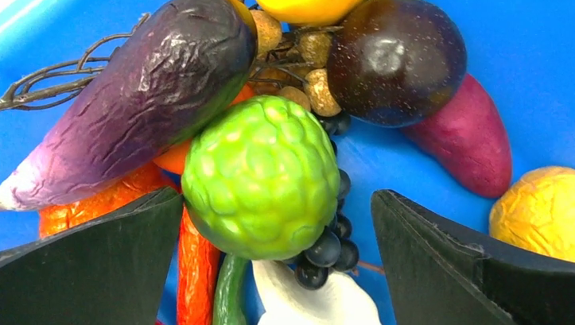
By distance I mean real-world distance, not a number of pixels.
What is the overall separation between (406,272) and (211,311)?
0.142m

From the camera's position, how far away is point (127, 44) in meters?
0.122

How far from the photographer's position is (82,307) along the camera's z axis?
7.5 cm

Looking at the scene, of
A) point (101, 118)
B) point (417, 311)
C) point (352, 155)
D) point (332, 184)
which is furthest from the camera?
point (352, 155)

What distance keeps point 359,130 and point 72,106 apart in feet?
0.559

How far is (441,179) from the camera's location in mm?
228

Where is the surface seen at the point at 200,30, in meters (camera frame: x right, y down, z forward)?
(-0.029, -0.044, 0.112)

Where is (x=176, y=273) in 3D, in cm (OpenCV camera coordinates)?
(-7.5, 7.4, 23.0)

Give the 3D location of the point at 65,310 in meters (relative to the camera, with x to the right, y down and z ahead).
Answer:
(-0.045, 0.030, 0.069)

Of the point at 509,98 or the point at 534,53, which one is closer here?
the point at 534,53

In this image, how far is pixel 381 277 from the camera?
22.2 cm

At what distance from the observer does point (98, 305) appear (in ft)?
0.270

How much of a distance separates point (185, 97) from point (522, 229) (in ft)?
0.594

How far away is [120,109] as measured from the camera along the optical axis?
0.393 ft

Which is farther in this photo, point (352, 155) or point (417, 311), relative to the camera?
point (352, 155)

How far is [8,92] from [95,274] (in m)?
0.117

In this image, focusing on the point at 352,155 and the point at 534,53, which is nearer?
the point at 534,53

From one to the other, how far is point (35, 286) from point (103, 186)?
3.77 inches

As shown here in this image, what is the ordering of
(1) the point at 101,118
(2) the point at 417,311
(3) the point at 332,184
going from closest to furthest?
(2) the point at 417,311 → (1) the point at 101,118 → (3) the point at 332,184

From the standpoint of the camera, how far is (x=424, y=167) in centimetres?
23.0

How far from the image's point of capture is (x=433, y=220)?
0.103m

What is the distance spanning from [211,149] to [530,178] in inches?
6.98

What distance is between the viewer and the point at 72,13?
142 mm
